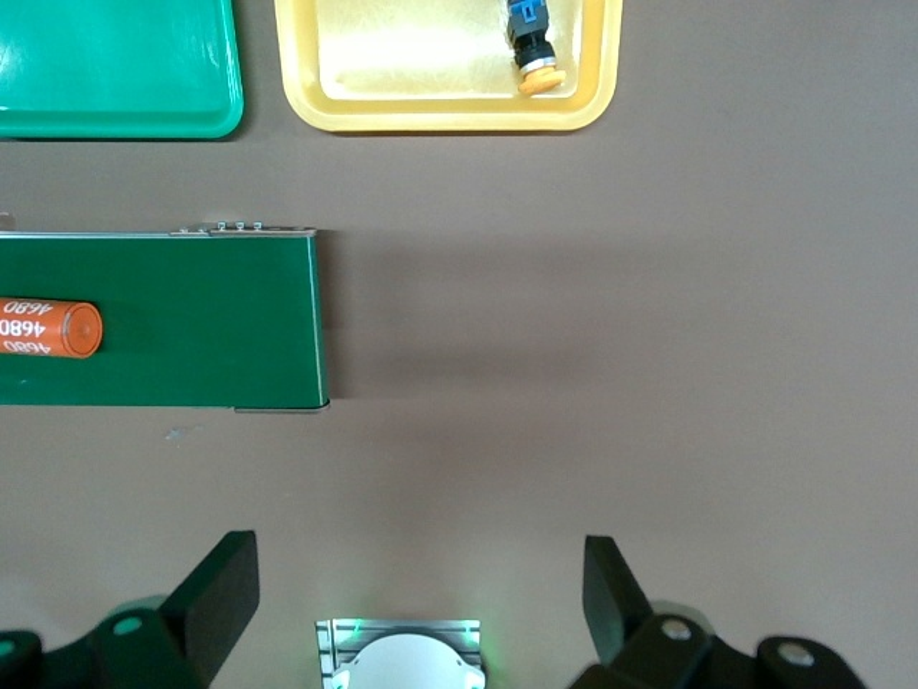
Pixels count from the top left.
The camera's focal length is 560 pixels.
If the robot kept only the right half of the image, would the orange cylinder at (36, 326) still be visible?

no

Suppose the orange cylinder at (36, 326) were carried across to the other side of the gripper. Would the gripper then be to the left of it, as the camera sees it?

yes

